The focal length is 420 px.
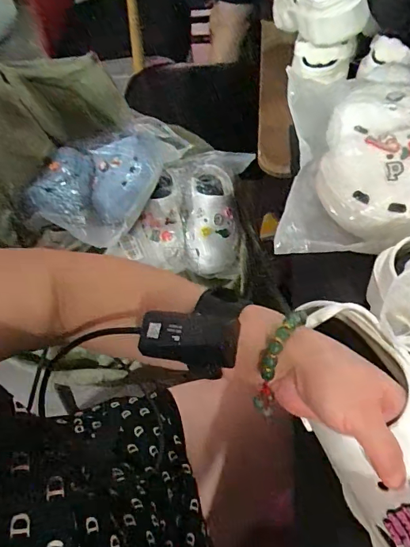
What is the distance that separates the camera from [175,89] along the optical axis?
4.177 feet

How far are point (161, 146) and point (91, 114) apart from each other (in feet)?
0.576

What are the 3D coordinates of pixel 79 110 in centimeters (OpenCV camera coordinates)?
(-26.6, -34.4, 89.9)

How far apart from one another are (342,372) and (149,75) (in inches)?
45.40

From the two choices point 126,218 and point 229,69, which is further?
point 229,69

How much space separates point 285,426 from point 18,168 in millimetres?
664

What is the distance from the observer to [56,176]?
0.822 meters

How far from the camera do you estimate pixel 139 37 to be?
1.579m

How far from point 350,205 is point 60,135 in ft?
2.189

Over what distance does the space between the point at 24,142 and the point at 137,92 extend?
1.904 ft

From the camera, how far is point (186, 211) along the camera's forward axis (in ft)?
2.809

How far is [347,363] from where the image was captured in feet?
0.945

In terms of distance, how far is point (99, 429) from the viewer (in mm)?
528

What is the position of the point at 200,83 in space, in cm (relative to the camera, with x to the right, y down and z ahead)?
(-1.3, -56.0, 125.4)

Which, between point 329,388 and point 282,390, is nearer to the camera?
point 329,388

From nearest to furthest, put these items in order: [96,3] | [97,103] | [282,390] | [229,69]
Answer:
[282,390], [97,103], [229,69], [96,3]

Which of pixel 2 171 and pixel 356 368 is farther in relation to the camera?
pixel 2 171

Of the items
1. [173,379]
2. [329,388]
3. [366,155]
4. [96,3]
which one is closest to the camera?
[329,388]

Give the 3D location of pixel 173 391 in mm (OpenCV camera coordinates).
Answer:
(-45, 168, 606)

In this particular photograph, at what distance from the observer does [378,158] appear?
1.530 feet

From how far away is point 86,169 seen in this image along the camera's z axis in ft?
2.722

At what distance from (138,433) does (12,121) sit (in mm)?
616

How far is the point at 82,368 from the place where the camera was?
66.9cm
